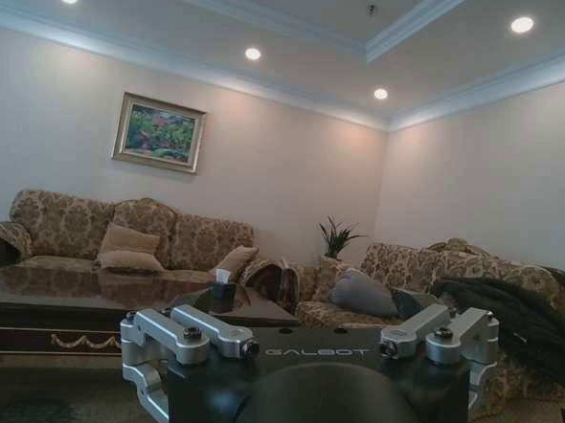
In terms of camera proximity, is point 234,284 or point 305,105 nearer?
point 234,284

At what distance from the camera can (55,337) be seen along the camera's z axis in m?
1.537

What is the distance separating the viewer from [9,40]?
3355 millimetres

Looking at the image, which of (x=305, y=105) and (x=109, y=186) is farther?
(x=305, y=105)

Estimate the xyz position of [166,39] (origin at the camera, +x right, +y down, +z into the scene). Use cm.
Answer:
(-111.9, -165.9, 358.5)

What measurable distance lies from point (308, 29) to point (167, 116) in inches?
64.95

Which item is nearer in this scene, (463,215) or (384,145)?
(463,215)

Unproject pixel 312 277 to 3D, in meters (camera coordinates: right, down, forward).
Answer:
(0.240, 0.518, 2.969)

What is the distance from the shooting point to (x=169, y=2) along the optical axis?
2938 millimetres

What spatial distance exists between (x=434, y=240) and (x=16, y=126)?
4.075 meters

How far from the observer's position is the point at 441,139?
3.886 m

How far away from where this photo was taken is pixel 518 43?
9.054 ft

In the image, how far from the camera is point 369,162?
4.704 meters

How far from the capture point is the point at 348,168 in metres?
4.589

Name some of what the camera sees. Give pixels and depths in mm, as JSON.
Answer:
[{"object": "table", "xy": [71, 298], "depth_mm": 1673}]

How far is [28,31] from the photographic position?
3.405m

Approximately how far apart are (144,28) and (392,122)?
3.035m

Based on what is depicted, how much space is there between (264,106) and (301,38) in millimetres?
1105
